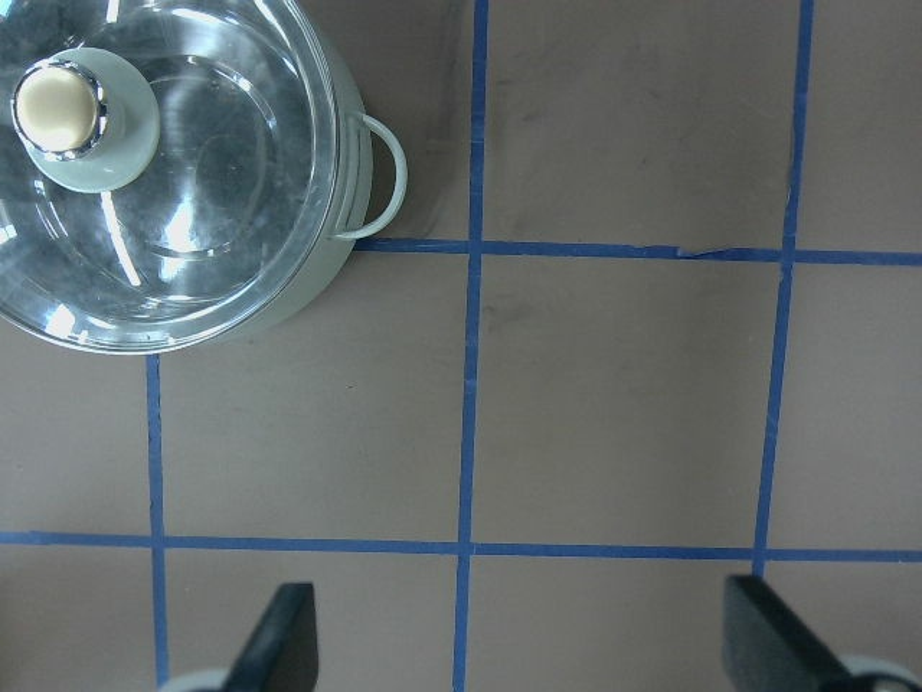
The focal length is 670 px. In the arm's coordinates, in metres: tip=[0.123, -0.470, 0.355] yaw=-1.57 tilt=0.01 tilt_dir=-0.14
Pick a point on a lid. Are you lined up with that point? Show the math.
Lid: pixel (175, 201)
Where the gripper would land: (481, 384)
Error right in the picture ≈ -0.184 m
Error up in the picture ≈ 0.128 m
Picture right, in the arm's axes = (cos(yaw), sin(yaw)) = (cos(-1.57), sin(-1.57)) = (0.001, -1.000)
Picture up, in the arm's axes = (-sin(yaw), cos(yaw)) = (1.000, 0.001)
Move = error right * picture right + error up * picture up = -0.184 * (0.001, -1.000) + 0.128 * (1.000, 0.001) = (0.128, 0.184) m
New position = tip + move = (0.123, -0.470) + (0.128, 0.184) = (0.251, -0.286) m
Length of the move = sqrt(0.128^2 + 0.184^2) = 0.224 m
Lined up (within 0.02 m)? 0.224 >= 0.02, so no
